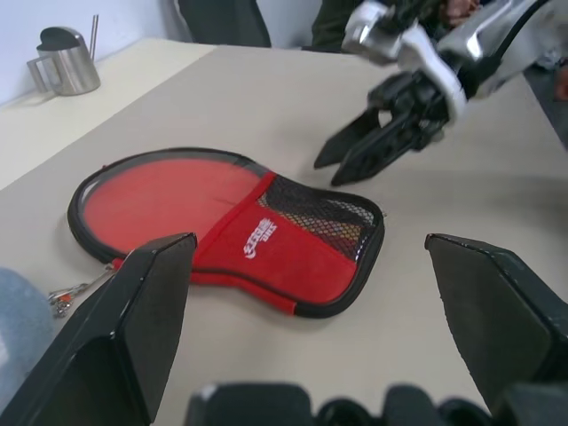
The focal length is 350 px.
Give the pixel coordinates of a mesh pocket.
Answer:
(316, 214)

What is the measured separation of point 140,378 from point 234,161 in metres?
0.335

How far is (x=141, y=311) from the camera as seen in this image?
0.214ft

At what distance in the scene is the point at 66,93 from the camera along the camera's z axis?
22.18 inches

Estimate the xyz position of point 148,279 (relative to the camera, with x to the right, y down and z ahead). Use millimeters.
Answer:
(-27, 13, 69)

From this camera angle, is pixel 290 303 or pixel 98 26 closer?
pixel 290 303

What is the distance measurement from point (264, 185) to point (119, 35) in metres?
0.629

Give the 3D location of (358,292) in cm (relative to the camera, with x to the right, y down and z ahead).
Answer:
(5.4, 5.7, 25.7)

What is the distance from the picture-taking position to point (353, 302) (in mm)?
254

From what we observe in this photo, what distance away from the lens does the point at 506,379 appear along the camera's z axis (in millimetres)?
68

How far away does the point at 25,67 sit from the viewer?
577 millimetres

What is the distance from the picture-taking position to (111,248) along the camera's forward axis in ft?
0.901

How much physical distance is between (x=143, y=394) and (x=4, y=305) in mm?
168

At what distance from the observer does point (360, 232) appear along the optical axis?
0.292 m

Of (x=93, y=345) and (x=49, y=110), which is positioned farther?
(x=49, y=110)

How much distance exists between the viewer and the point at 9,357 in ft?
0.541

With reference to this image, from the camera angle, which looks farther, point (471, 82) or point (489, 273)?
point (471, 82)
